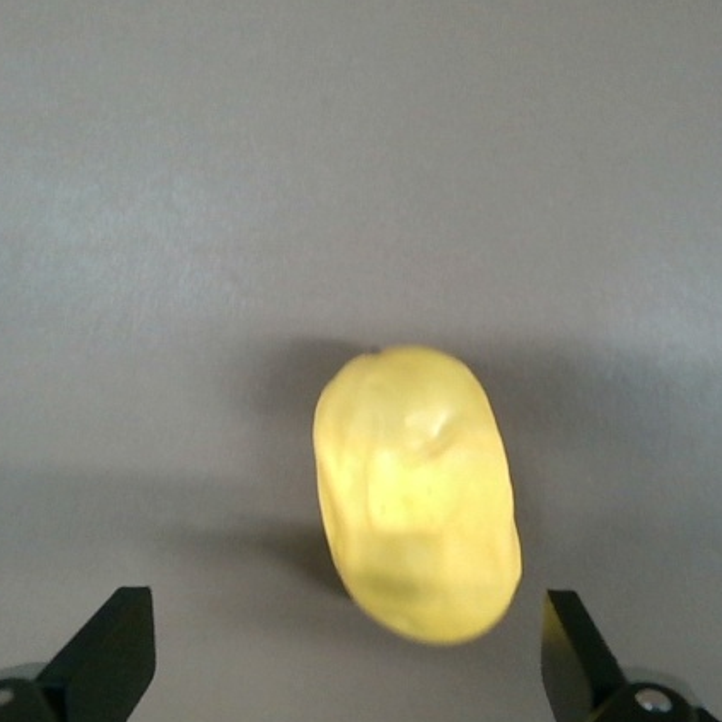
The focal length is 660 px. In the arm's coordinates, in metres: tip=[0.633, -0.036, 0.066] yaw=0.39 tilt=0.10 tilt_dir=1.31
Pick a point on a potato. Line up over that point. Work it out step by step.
Potato: pixel (415, 490)
Where the gripper would land: (349, 604)
Gap right in the picture ~ 0.017 m
Gap up in the picture ~ 0.034 m
Picture right, in the arm's axes = (cos(yaw), sin(yaw)) = (cos(0.39), sin(0.39)) = (0.925, 0.380)
Picture up, in the arm's axes = (-sin(yaw), cos(yaw)) = (-0.380, 0.925)
Move = gap right * picture right + gap up * picture up = 0.017 * (0.925, 0.380) + 0.034 * (-0.380, 0.925) = (0.003, 0.038) m
New position = tip + move = (0.633, -0.036) + (0.003, 0.038) = (0.636, 0.002) m
Distance to move = sqrt(0.003**2 + 0.038**2) = 0.038 m
Lined up before moving (within 0.02 m)? 0.038 >= 0.02, so no
